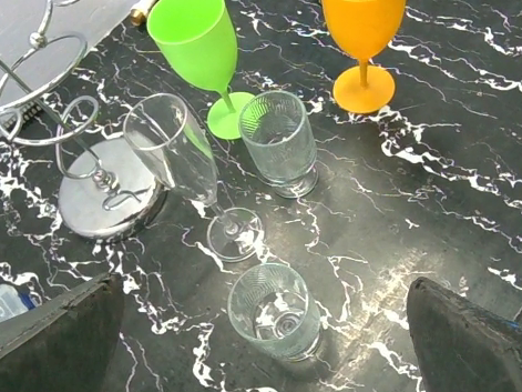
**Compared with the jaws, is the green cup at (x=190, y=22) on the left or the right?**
left

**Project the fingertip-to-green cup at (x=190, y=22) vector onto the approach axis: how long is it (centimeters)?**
41

